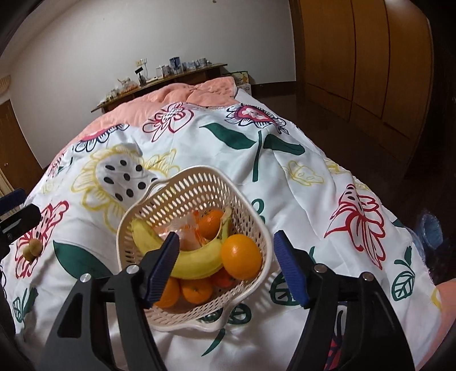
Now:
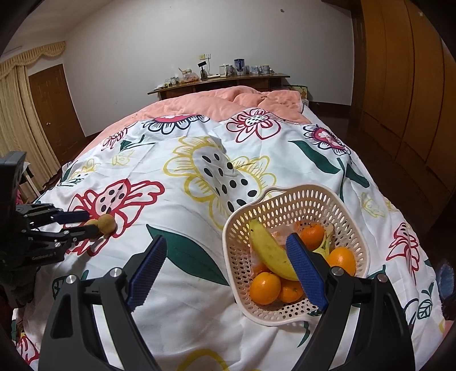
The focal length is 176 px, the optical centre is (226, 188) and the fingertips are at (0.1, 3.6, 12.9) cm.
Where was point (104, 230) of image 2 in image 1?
[34, 253]
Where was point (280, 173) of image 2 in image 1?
[185, 162]
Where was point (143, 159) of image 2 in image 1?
[61, 182]
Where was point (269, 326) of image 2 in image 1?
[161, 332]
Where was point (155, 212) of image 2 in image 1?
[59, 228]
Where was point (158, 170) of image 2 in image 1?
[68, 189]
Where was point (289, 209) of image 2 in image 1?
[184, 200]
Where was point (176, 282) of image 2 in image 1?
[67, 286]
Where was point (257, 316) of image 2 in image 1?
[153, 320]
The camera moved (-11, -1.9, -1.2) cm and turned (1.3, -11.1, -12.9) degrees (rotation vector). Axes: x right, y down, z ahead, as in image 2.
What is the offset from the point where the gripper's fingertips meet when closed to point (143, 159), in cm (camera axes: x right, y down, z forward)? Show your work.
Same point in image 1: (61, 182)
Lens distortion: too large to triangulate
Estimated depth ~ 31.3 cm
Right of the camera ~ -16.1 cm
Down from the camera ~ -5.7 cm
Offset = (right, down, depth) - fingertips = (-16.1, -5.7, 31.3) - (0.1, 3.6, 12.9) = (-16.2, -9.3, 18.4) cm
Between the fingers? no
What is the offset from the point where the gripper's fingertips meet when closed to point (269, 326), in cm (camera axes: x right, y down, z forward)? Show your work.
Same point in image 1: (161, 332)
Lens distortion: too large to triangulate
Estimated depth ~ 13.1 cm
Right of the camera ~ 4.3 cm
Down from the camera ~ 13.7 cm
Offset = (right, down, depth) - fingertips = (4.3, 13.7, 13.1) - (0.1, 3.6, 12.9) = (4.2, 10.1, 0.2) cm
Between the fingers? no
